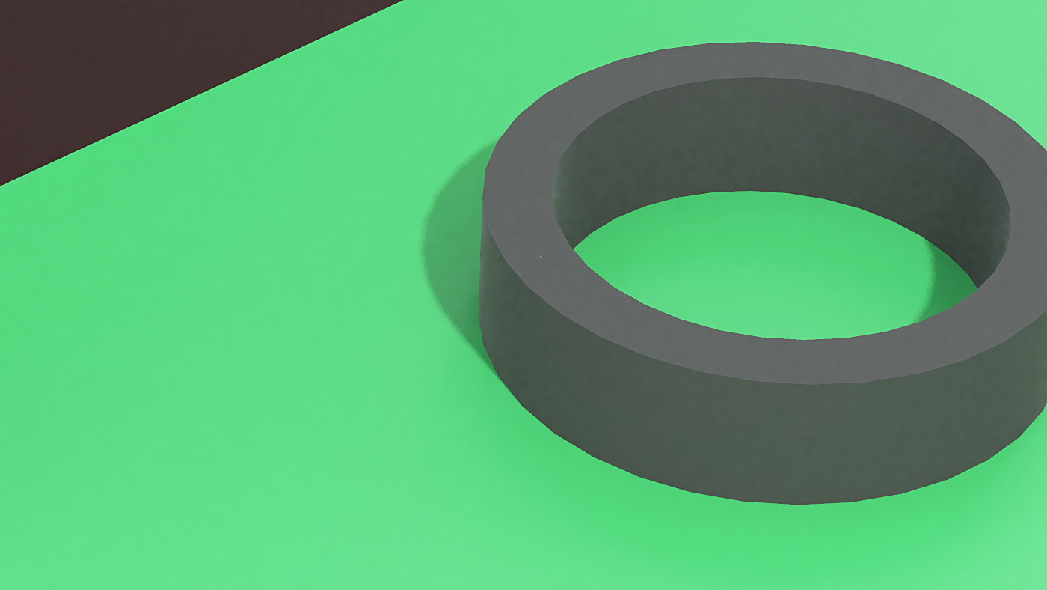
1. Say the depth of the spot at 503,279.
approx. 22.7 inches
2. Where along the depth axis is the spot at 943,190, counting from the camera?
approx. 24.3 inches
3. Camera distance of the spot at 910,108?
approx. 24.2 inches
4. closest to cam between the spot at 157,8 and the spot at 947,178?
the spot at 947,178
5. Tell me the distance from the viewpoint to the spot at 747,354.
approx. 21.9 inches
